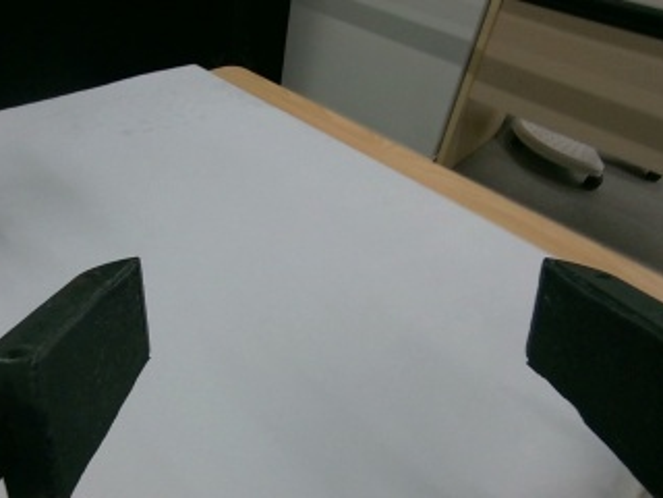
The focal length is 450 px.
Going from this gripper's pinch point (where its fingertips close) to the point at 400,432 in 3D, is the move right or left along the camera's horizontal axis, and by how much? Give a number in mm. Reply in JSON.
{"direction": "right", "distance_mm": 40}

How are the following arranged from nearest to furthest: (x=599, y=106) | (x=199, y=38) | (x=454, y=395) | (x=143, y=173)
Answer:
(x=454, y=395) → (x=143, y=173) → (x=599, y=106) → (x=199, y=38)

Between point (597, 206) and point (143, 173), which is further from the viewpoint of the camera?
point (597, 206)

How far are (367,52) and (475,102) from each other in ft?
1.327

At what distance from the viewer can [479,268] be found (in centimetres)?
39.7

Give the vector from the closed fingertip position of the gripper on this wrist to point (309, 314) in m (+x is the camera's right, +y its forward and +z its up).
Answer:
(-0.017, 0.216, -0.041)

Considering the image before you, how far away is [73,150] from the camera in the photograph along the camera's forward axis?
1.432 ft

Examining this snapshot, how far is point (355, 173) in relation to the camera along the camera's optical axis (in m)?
0.481

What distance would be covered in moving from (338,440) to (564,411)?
0.153 m

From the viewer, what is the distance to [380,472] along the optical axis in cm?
25.3

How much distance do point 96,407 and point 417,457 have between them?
0.230 m

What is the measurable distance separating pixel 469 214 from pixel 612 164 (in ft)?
5.968

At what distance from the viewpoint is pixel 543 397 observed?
30.8cm

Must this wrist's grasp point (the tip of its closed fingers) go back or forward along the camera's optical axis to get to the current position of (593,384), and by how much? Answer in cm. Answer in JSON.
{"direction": "back", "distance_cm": 2.8}

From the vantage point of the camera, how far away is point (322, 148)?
1.676 ft

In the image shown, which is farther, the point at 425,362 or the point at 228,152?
the point at 228,152

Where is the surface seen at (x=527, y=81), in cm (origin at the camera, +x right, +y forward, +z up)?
(56.4, 134.0, 48.4)

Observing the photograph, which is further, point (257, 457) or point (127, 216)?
point (127, 216)

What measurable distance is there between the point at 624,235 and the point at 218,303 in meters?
1.643

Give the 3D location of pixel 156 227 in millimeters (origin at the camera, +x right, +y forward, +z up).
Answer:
(-149, 372, 18)

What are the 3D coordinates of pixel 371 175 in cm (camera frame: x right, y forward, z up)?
(4.2, 48.3, 7.8)

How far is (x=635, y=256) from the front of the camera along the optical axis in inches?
58.73

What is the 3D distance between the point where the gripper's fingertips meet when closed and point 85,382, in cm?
6.1

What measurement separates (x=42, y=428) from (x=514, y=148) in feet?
6.830

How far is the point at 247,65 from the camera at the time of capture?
1.568 m

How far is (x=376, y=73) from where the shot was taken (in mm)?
1583

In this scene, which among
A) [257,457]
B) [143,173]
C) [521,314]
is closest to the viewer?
[257,457]
